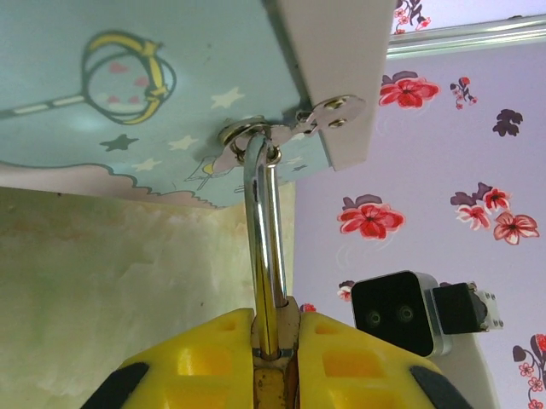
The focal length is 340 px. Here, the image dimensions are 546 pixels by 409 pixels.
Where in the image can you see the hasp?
[283, 133]

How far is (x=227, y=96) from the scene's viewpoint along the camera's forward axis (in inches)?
2.50

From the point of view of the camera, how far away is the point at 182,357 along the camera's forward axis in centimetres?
7.0

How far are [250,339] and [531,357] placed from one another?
2.123 feet

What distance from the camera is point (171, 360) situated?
0.218 ft

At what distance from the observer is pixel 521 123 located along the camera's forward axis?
61.3cm

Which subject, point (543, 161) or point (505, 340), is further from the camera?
point (543, 161)

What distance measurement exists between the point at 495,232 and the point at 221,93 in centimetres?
65.6

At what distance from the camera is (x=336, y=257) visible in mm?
626

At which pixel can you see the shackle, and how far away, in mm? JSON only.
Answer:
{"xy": [264, 247], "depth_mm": 70}

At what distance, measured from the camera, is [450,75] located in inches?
26.19

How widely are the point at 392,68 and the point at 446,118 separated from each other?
0.504ft

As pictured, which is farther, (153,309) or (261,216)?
(153,309)

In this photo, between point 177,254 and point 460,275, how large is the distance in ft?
1.777

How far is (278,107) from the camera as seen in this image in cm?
7.1

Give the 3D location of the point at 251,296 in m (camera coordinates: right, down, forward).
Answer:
(-0.022, 0.093, 0.340)

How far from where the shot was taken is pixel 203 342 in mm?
72

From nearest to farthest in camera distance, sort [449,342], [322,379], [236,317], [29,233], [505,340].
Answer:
[322,379]
[236,317]
[29,233]
[449,342]
[505,340]

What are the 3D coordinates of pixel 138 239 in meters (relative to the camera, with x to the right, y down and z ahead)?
(-0.067, 0.018, 0.167)
